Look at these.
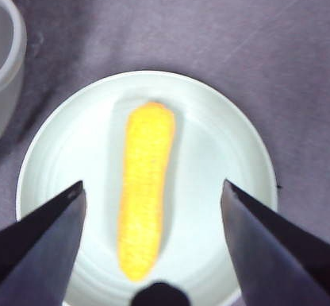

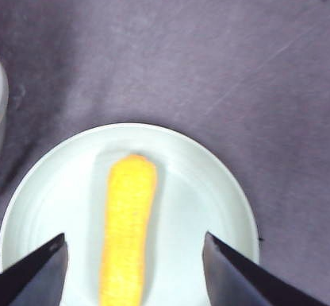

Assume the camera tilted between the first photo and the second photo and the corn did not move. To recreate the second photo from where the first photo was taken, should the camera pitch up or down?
up
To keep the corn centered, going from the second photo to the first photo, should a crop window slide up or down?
up
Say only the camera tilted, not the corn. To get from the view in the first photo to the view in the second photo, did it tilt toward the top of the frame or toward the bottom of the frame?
toward the top of the frame
